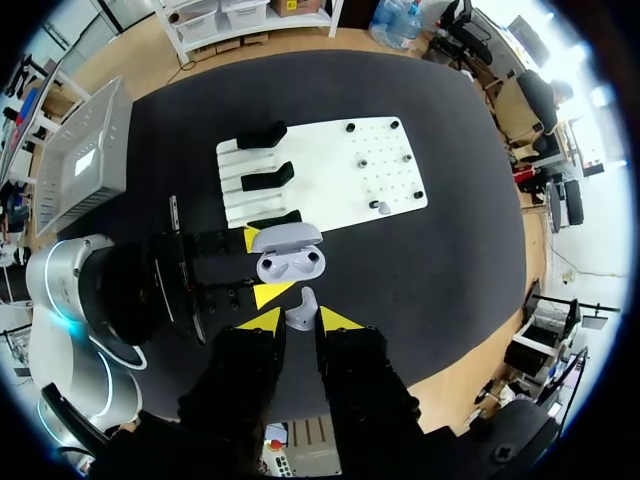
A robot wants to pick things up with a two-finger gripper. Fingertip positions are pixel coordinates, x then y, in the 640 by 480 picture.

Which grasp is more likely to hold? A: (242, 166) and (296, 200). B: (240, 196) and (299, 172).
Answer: B

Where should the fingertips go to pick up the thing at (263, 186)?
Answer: [[265, 167], [272, 197]]

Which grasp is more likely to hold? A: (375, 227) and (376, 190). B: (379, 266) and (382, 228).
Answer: A

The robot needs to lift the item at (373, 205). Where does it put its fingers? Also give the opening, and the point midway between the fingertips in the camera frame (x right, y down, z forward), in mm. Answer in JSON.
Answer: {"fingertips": [[368, 227], [387, 195]], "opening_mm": 55, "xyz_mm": [97, -31, 277]}

